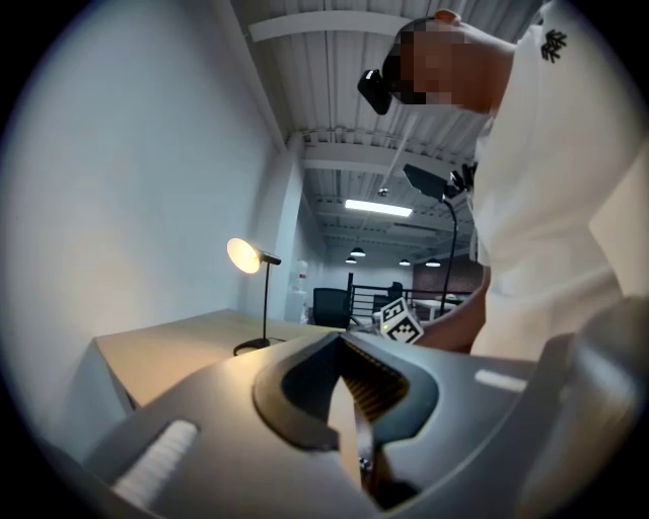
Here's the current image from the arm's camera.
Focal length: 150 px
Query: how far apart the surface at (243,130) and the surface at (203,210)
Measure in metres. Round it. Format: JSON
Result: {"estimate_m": 0.72}
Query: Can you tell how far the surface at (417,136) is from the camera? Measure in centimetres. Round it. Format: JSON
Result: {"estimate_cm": 136}
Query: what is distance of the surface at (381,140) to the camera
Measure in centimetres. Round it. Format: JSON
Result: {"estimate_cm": 156}
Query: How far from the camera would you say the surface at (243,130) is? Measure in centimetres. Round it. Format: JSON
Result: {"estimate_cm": 89}
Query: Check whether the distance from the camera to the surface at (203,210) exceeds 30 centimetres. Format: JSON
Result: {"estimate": true}
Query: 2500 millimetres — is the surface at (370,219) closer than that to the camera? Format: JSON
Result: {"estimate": false}
